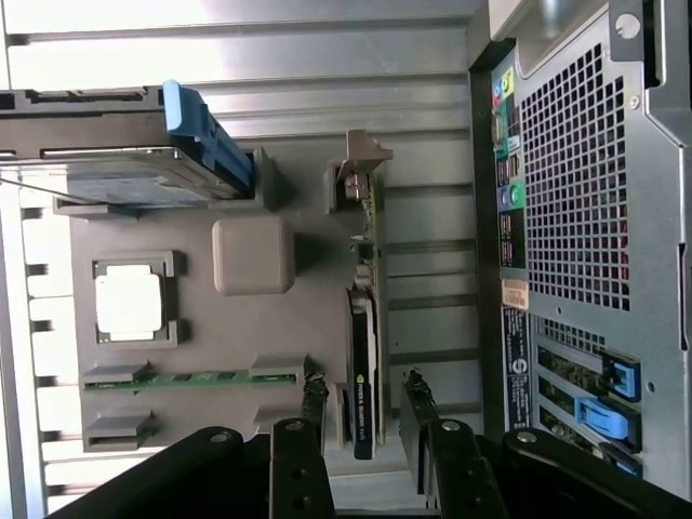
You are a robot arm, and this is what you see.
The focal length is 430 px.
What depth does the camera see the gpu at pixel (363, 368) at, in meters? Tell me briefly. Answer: Looking through the camera, the gpu at pixel (363, 368) is about 0.225m away.
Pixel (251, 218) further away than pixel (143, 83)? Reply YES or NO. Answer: NO.
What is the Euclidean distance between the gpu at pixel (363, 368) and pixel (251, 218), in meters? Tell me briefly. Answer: The straight-line distance between the gpu at pixel (363, 368) and pixel (251, 218) is 0.107m.
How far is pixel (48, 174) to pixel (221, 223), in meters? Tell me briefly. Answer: The estimated distance from pixel (221, 223) to pixel (48, 174) is 0.077m.
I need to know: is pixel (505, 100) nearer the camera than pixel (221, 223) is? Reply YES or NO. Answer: NO.
